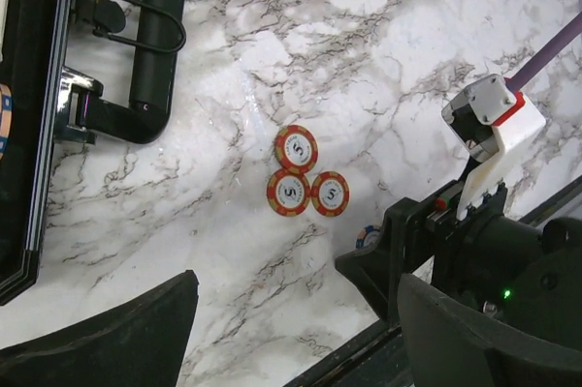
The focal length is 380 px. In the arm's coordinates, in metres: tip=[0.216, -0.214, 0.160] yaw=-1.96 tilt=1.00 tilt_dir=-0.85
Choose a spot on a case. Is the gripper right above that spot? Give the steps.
Case: at (18, 212)
Where the gripper would land: (188, 258)
Offset right in the picture ≈ -0.094 m
Offset up in the picture ≈ 0.029 m
Picture right, in the arm's axes = (cos(yaw), sin(yaw)) = (cos(-1.96), sin(-1.96)) = (-0.379, -0.925)
Picture up, in the arm's axes = (-sin(yaw), cos(yaw)) = (0.925, -0.379)
Move = offset right × picture right + offset up × picture up = -0.094 × (-0.379, -0.925) + 0.029 × (0.925, -0.379) = (0.062, 0.076) m
New position = tip + move = (0.216, -0.214) + (0.062, 0.076) = (0.278, -0.138) m
Length of the move = √(0.062² + 0.076²) = 0.098 m
Lined up (within 0.02 m)? 0.098 ≥ 0.02, so no
